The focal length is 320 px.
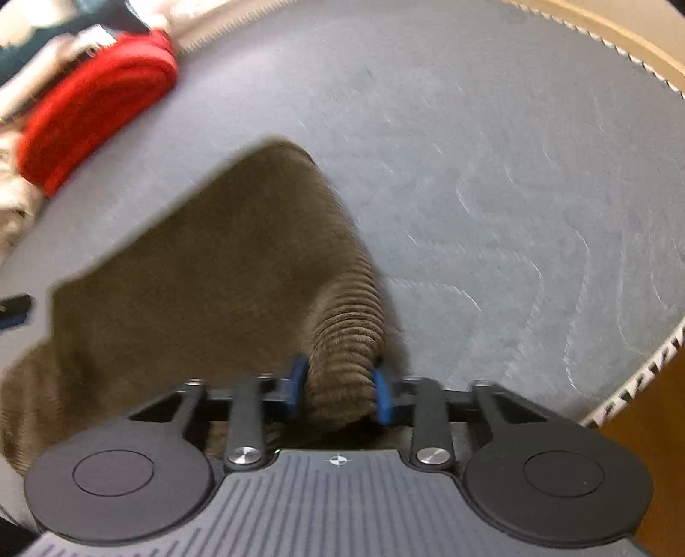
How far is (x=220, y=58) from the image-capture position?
2.414 ft

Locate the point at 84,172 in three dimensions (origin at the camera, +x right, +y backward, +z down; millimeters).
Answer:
(-724, -689, -350)

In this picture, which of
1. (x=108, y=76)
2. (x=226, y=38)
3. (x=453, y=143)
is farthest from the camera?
(x=226, y=38)

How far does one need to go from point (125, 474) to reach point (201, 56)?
48.41 inches

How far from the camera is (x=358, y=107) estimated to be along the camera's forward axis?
0.38m

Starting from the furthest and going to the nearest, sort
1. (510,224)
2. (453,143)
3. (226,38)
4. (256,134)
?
(226,38) → (256,134) → (453,143) → (510,224)

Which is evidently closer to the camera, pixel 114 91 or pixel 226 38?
pixel 114 91

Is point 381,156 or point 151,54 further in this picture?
point 151,54

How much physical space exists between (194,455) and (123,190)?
620mm

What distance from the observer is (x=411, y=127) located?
32.0 centimetres

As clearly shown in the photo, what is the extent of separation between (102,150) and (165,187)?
0.58 metres

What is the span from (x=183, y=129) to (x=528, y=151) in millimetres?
588

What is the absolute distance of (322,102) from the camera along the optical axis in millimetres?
412

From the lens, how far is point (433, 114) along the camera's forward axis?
1.048 ft

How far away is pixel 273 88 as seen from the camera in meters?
0.49

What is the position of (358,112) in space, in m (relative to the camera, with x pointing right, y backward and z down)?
(0.031, -0.369, -0.230)

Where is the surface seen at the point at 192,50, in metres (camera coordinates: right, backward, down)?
(-0.579, -0.958, -0.993)

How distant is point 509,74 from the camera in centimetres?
30.9

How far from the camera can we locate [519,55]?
0.33 metres

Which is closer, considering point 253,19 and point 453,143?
point 453,143

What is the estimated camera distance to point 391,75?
15.62 inches

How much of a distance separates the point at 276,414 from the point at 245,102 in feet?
1.88

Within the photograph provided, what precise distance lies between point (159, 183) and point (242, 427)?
506mm
